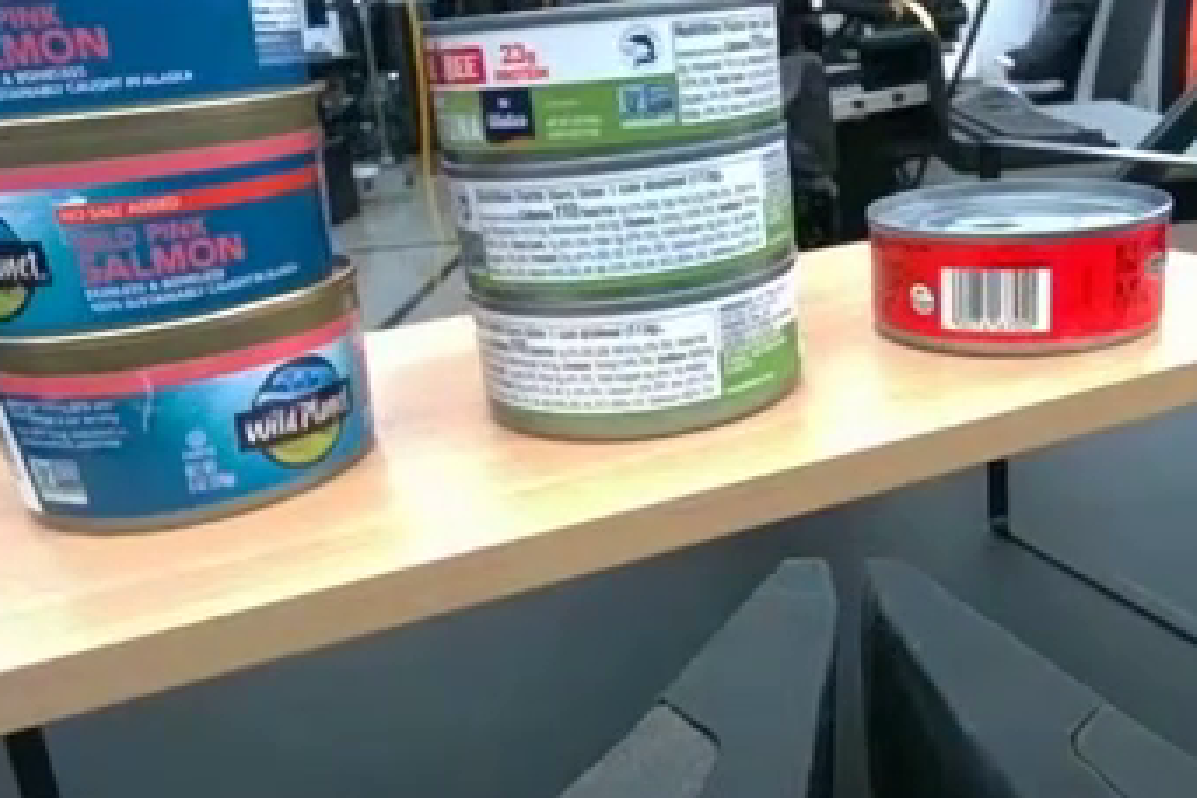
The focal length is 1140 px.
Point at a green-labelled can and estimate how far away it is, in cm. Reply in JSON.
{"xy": [603, 369], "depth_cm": 26.6}
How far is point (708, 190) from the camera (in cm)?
25.7
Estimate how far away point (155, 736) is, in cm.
43.3
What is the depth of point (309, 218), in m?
0.252
